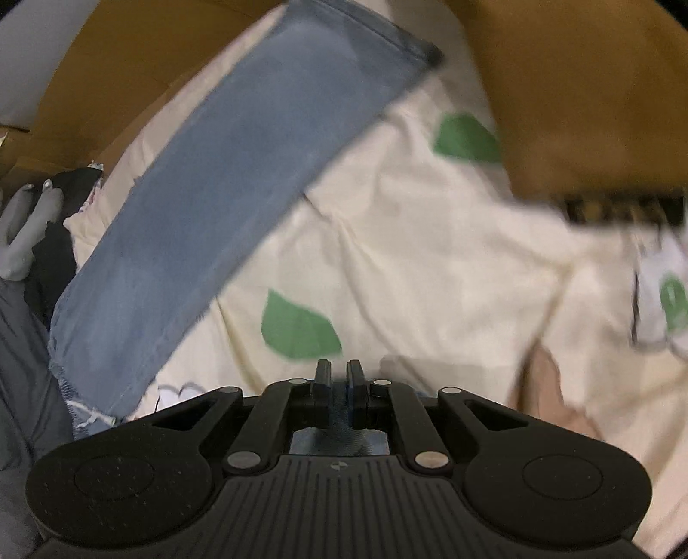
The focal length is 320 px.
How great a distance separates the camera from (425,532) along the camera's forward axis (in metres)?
0.037

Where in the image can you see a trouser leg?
[215, 207]

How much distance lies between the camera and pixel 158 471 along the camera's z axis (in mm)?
46

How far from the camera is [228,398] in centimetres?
8.1

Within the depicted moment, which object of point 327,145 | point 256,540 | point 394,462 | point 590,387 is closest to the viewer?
point 256,540

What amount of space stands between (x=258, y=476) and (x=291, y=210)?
7.48 inches

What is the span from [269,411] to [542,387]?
130 millimetres

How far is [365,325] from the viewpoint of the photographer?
182 mm

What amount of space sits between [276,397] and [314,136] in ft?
0.594

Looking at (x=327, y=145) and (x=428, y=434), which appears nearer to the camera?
(x=428, y=434)

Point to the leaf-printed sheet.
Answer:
(408, 258)

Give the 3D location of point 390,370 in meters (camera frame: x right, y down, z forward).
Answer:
(0.029, 0.044, 0.173)

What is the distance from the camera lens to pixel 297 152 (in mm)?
206

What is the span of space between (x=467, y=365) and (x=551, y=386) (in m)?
0.048

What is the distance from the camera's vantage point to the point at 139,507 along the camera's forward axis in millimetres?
35

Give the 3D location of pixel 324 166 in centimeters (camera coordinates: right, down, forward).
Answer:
(-1.0, -8.7, 20.2)

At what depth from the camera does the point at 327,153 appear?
199mm

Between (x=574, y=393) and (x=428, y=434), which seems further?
(x=574, y=393)

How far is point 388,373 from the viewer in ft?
0.569
